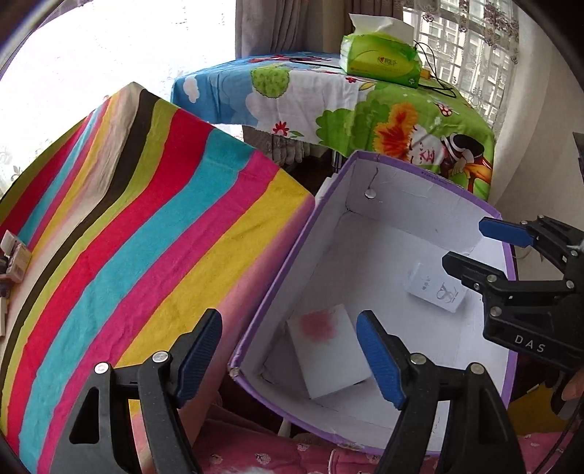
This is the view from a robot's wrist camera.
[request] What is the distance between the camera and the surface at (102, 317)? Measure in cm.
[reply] ~16.0 centimetres
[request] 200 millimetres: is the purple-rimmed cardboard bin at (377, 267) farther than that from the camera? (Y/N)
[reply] Y
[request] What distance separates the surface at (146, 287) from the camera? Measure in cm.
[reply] ~18.0 centimetres
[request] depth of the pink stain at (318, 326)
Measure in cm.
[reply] ~22.1 centimetres
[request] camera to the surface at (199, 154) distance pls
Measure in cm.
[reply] ~26.1 centimetres
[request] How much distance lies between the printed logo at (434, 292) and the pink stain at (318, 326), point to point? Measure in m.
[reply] ~0.158 metres
